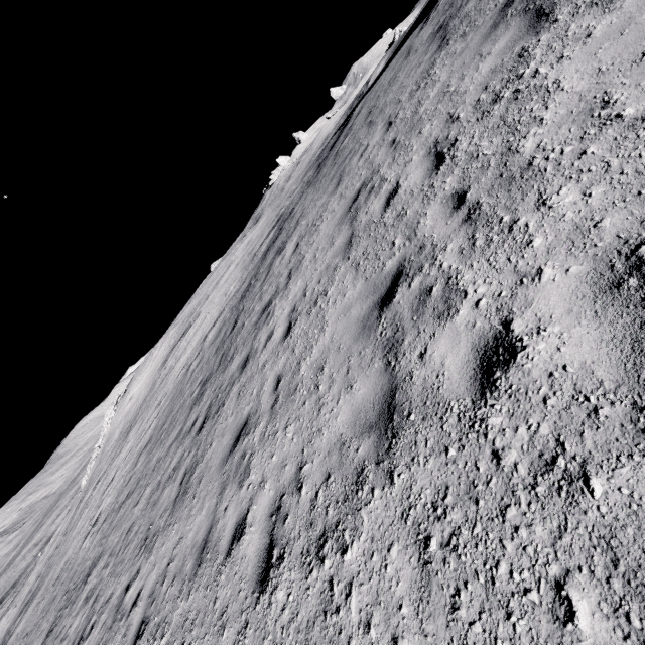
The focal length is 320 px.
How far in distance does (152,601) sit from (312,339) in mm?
5434

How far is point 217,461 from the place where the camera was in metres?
6.50

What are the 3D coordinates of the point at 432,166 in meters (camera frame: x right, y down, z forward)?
(1.72, -2.43, 5.02)

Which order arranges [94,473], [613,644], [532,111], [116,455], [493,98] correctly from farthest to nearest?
[94,473] → [116,455] → [493,98] → [532,111] → [613,644]

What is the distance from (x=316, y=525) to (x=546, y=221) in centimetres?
357

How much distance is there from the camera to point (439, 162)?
4.89m

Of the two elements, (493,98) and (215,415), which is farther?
(215,415)

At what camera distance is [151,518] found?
8375mm

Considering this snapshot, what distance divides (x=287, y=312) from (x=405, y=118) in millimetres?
5213

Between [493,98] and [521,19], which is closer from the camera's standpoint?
[493,98]

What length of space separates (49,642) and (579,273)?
18.1 metres

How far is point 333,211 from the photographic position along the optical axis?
8695 millimetres

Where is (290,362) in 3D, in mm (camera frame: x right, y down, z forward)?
(-582, 730, 5910)

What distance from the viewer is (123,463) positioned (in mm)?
18469

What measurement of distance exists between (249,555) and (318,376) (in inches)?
93.7

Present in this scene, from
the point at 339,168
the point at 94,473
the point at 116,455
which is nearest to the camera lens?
the point at 339,168

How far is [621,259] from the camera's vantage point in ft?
7.02

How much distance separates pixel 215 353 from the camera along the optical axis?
1250cm

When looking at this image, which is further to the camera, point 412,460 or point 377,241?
point 377,241

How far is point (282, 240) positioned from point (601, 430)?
12431 mm

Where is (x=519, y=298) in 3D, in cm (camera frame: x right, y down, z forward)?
(160, -19, 262)

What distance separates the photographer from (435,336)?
3.18 meters

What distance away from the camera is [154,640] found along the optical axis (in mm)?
4902
